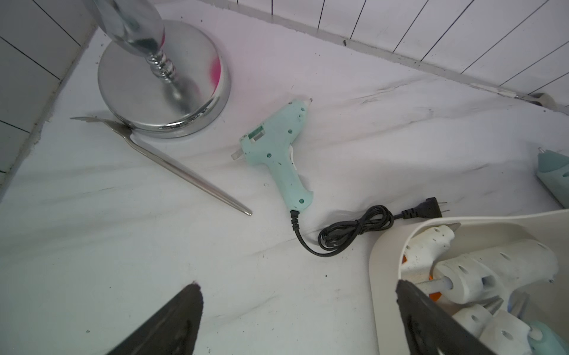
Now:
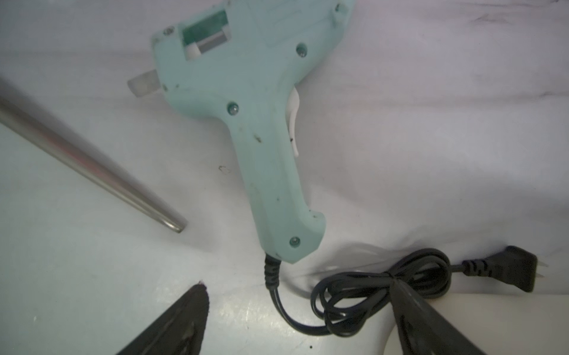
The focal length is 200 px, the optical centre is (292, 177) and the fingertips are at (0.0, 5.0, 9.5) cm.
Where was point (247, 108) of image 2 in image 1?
[274, 154]
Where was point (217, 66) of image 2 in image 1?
[261, 143]
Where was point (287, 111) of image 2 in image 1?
[289, 152]
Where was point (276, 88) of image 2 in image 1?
[283, 145]
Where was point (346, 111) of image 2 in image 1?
[315, 150]
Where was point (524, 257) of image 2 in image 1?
[430, 200]
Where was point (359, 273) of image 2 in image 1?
[340, 221]
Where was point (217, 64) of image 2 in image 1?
[261, 142]
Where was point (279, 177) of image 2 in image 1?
[289, 175]
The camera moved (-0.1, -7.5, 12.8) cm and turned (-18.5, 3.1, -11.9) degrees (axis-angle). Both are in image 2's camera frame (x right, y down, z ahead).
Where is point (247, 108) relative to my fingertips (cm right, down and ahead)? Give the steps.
Same point in image 1: (274, 154)
Lens distortion: small
Without the rotation = (274, 154) rotated by (18.5, -3.1, 11.9) degrees = (274, 79)
Parallax in y = 79 - 108 = -29 px
Pixels from centre = 79 - 177 = -98 px
Depth = (focal length * move down - pixels from centre * move ahead) / parallax = (200 * (-7.5) - (-98) * 12.8) / (-29) = (-1500 - (-1254.4)) / (-29) = -245.6 / (-29) = 8.5 cm
Right of the camera ~ -1.9 cm
Down from the camera ~ -2.8 cm
Offset = (right, down, depth) - fingertips = (-1.9, -2.8, 8.5) - (0.0, 5.0, 9.5) = (-1.9, -7.8, -1.0) cm
Would closing now pinch that exact spot? no
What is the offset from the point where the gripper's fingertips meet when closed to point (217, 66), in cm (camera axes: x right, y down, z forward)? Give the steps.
Same point in image 1: (261, 143)
Lens distortion: small
Without the rotation = (261, 143) rotated by (18.5, -3.1, 11.9) degrees = (261, 62)
Parallax in x = 261 - 217 = 44 px
Pixels from centre = 261 - 292 = -31 px
Depth = (focal length * move right - pixels from centre * move ahead) / parallax = (200 * (-0.1) - (-31) * 12.8) / 44 = (-20 - (-396.8)) / 44 = 376.8 / 44 = 8.6 cm
Right of the camera ~ -3.2 cm
Down from the camera ~ -4.5 cm
Offset = (right, down, depth) - fingertips = (-3.2, -4.5, 8.6) - (0.0, 5.0, 9.5) = (-3.2, -9.5, -0.9) cm
Would closing now pinch that exact spot? no
